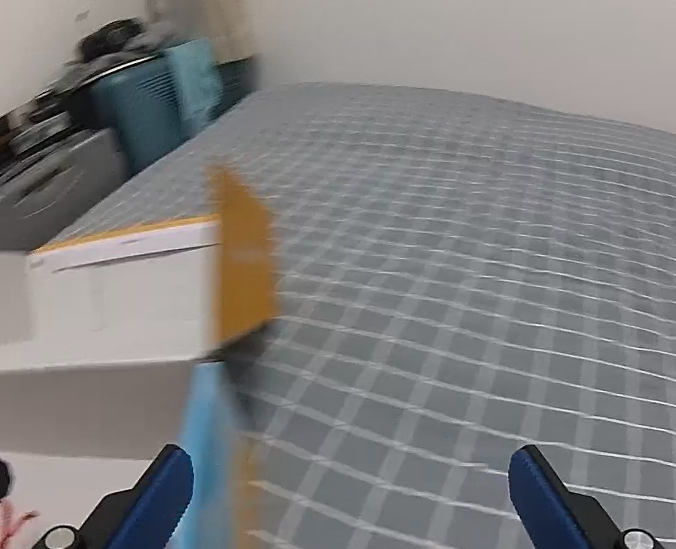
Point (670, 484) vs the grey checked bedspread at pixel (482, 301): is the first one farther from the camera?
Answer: no
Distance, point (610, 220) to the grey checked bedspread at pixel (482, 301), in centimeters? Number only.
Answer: 33.0
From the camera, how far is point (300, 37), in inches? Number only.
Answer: 42.8
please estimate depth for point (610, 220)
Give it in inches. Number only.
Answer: 22.9
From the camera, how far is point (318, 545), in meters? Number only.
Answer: 0.244
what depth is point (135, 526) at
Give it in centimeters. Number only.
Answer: 7.0
